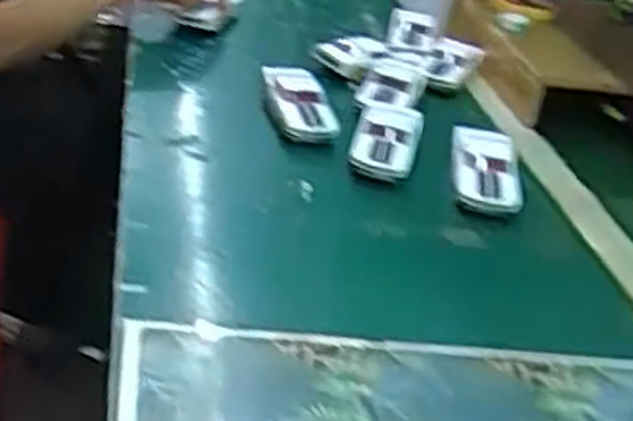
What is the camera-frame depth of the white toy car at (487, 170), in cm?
84.2
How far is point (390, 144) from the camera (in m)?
0.863
